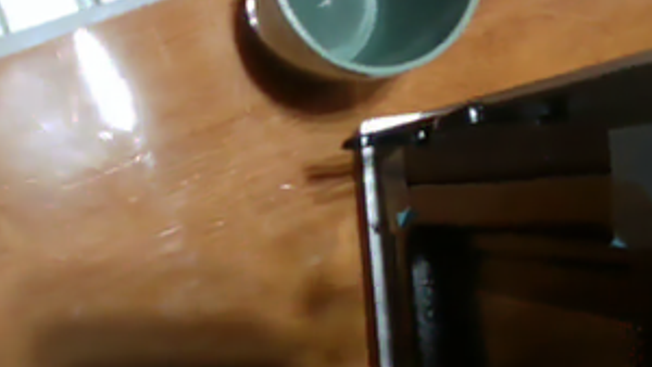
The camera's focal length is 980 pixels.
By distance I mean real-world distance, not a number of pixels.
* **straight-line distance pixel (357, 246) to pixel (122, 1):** 0.16m
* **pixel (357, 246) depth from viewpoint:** 0.48m
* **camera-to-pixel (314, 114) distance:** 0.47m
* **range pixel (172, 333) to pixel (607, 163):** 0.25m
